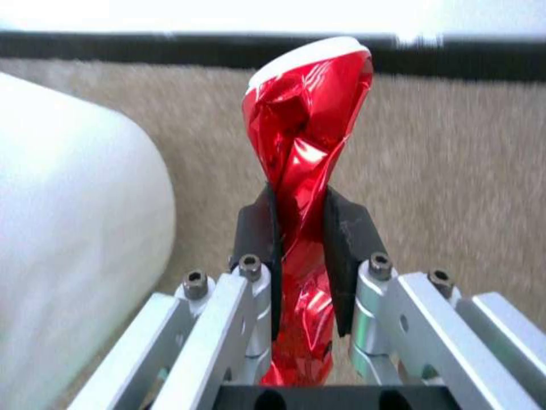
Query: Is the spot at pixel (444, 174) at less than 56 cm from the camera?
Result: Yep
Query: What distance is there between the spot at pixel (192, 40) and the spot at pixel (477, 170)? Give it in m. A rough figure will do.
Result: 0.43 m
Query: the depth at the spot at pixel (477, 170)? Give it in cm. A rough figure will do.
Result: 35 cm
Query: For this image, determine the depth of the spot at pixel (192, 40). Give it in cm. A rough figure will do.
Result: 44 cm
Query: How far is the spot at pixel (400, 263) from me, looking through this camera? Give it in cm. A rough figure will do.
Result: 34 cm
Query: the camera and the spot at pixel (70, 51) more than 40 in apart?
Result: Nope
